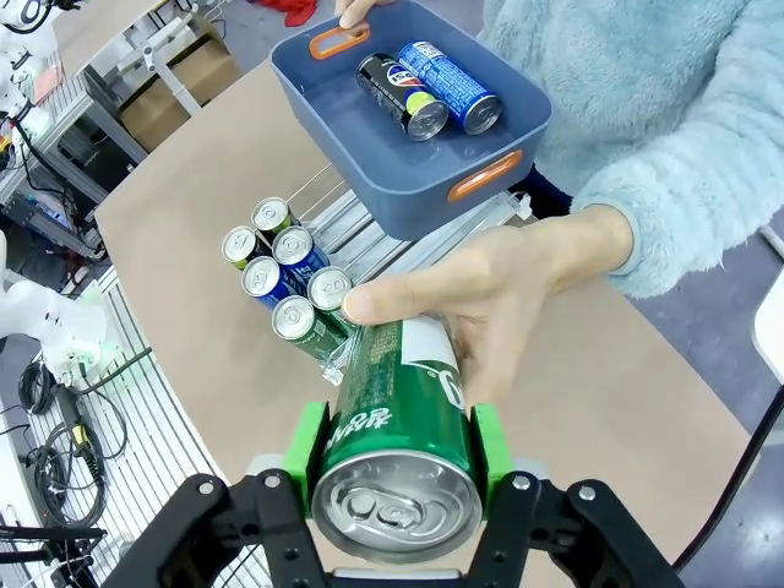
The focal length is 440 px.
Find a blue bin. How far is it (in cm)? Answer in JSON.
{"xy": [458, 183], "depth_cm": 36.9}
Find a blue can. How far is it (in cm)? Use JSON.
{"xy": [474, 107], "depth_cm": 40.4}
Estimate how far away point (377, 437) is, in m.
0.11
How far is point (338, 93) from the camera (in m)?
0.48
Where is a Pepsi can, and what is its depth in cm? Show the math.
Pixel: (267, 282)
Edge pixels: (255, 297), (284, 268)
Apparent span = √((284 − 255)² + (297 − 268)²) = 41 px
Real span ≈ 4.8 cm
Distance = focal length × real span / apparent span = 440 × 4.8 / 41 = 51.5 cm
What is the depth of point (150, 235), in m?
0.76
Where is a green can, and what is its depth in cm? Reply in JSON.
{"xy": [396, 496], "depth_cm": 11.2}
